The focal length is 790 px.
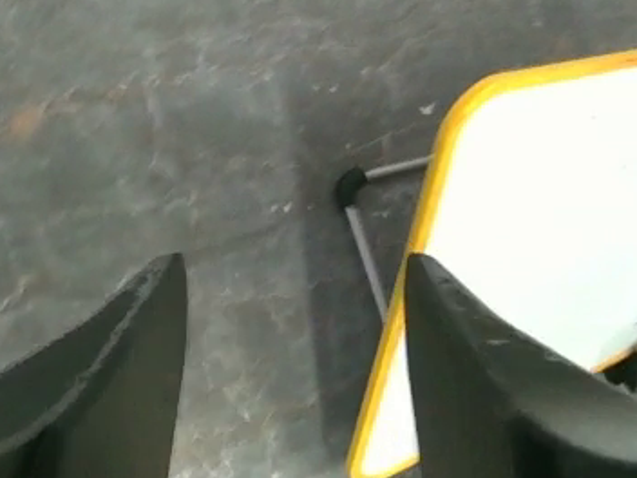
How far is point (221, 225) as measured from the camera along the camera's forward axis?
1.266 feet

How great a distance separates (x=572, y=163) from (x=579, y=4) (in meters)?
0.303

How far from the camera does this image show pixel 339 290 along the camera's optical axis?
41.2 centimetres

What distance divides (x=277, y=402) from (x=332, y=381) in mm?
32

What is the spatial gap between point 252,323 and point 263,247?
0.126ft

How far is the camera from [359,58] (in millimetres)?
448

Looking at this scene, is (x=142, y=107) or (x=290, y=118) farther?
(x=290, y=118)

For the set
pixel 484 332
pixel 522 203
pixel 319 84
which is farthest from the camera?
pixel 319 84

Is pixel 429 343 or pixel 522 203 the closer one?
pixel 429 343

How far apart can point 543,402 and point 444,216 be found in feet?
0.664

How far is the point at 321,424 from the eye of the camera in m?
0.392

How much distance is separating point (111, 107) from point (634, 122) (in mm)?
233

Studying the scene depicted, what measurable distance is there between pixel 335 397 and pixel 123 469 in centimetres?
30.5

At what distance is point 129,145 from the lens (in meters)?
0.371

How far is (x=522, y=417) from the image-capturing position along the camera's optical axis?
0.075 meters

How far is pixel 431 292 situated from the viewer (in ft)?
0.402

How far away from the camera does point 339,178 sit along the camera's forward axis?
1.396ft

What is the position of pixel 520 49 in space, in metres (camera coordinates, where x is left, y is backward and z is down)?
(-0.135, -0.518, -0.127)

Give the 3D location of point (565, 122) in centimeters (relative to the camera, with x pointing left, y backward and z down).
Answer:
(-9.0, -28.5, -4.3)

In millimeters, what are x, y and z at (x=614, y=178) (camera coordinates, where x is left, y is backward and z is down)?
(-125, -332, -26)

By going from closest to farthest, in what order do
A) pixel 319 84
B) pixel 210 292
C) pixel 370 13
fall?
pixel 210 292
pixel 319 84
pixel 370 13

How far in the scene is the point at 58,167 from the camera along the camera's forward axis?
0.352 metres

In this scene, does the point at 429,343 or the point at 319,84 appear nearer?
the point at 429,343
